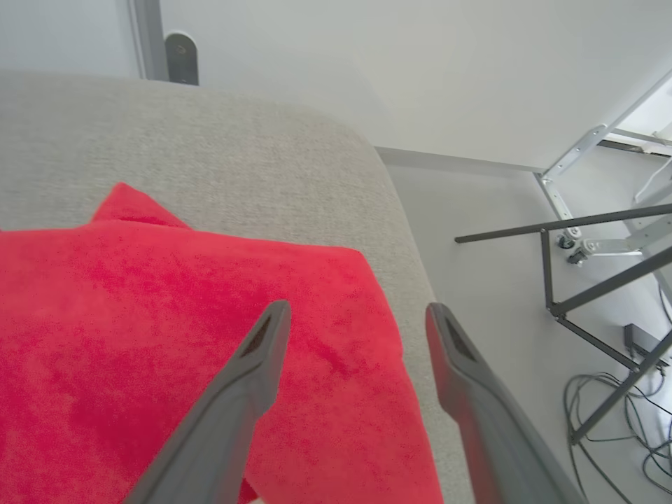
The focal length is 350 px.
(1) whats closer to the camera the surface at 303,54 or the surface at 260,156
Return JSON.
Solution: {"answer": "surface at 260,156"}
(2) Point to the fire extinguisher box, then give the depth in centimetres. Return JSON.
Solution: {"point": null, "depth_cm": null}
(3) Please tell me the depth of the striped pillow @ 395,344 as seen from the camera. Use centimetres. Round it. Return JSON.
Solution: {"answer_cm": null}
